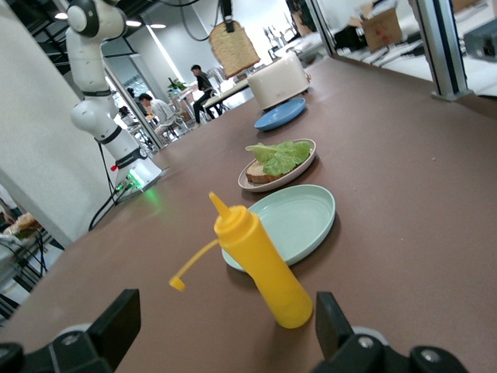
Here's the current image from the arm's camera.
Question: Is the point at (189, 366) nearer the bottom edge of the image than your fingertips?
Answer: yes

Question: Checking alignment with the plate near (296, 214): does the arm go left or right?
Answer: right

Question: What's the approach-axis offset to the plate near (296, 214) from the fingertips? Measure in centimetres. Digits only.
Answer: 33.8

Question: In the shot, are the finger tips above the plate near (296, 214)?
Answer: no

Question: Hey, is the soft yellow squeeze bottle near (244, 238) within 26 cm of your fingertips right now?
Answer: yes

